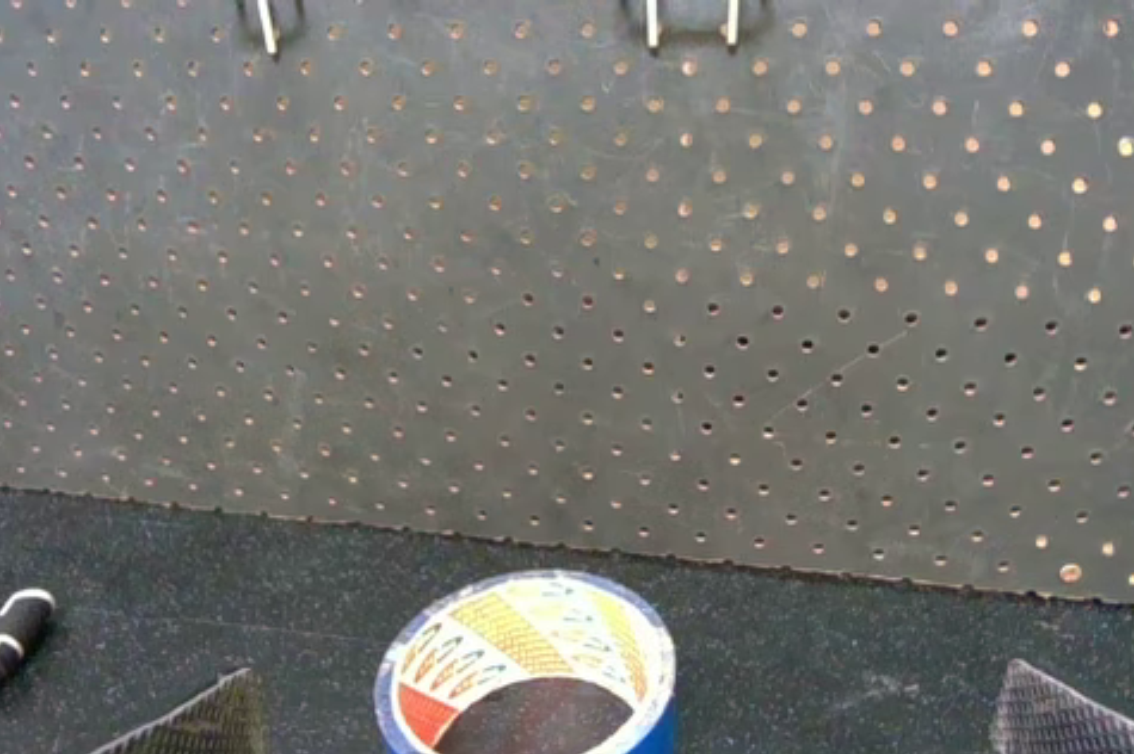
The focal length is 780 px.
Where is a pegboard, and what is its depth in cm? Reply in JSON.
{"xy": [891, 294], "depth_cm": 29.6}
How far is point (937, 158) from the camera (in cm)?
27.6
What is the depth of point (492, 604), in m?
0.271
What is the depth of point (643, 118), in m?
0.290
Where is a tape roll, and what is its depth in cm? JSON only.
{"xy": [526, 714], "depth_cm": 28.6}
